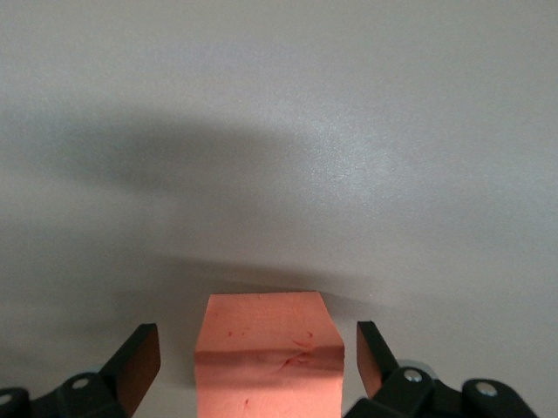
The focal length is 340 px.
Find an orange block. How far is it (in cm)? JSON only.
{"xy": [270, 354], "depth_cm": 13.4}
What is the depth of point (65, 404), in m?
0.10
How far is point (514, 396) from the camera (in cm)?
9.5
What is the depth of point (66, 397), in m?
0.10
